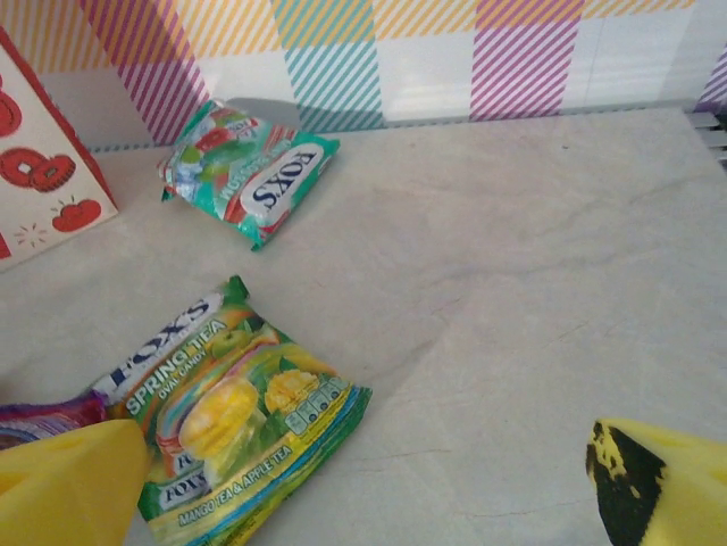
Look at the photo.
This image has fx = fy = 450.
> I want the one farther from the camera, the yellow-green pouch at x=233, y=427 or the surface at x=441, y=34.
the surface at x=441, y=34
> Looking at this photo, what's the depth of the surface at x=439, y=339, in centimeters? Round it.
approximately 29 centimeters
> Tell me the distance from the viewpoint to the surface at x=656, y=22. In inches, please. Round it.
approximately 15 inches
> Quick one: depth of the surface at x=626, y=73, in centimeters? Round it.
approximately 41 centimeters
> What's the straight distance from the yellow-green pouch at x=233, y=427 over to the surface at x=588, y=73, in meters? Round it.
approximately 0.42 meters
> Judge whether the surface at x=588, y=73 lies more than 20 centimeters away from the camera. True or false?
true
